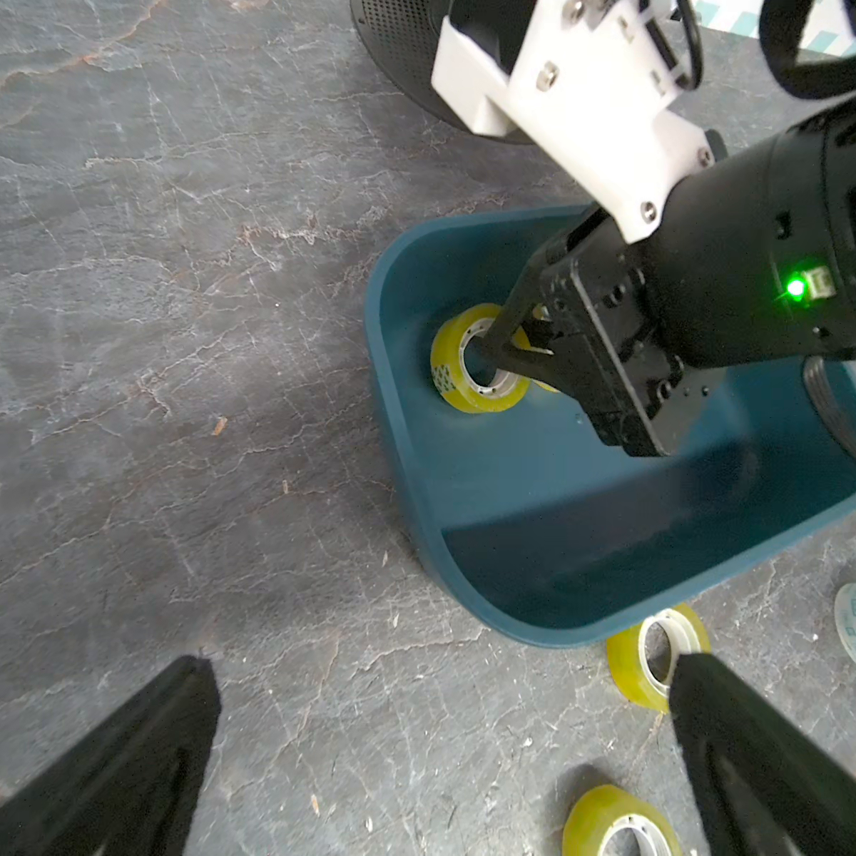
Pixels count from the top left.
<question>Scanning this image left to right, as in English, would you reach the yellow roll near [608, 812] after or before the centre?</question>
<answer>After.</answer>
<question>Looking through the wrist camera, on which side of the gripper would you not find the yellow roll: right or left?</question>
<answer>Left.</answer>
